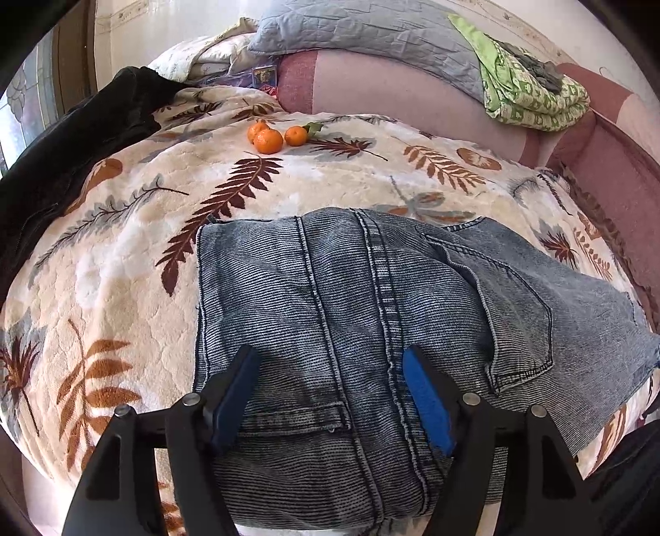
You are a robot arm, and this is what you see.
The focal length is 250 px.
For this photo, is the spot at 298,223 or the spot at 426,407 closer to the camera?
(A) the spot at 426,407
(B) the spot at 298,223
Answer: (A)
Guess how far the spot at 243,448 is from the lens.
(A) 2 centimetres
(B) 9 centimetres
(C) 3 centimetres
(D) 5 centimetres
Answer: (B)
Taking depth into account, what's the distance between the spot at 298,223 and the spot at 413,329?
(A) 9 centimetres
(B) 29 centimetres
(C) 5 centimetres
(D) 16 centimetres
Answer: (A)
how far away is the spot at 253,303 from the camera in this shot
(A) 52 centimetres
(B) 107 centimetres
(C) 12 centimetres
(D) 26 centimetres
Answer: (C)
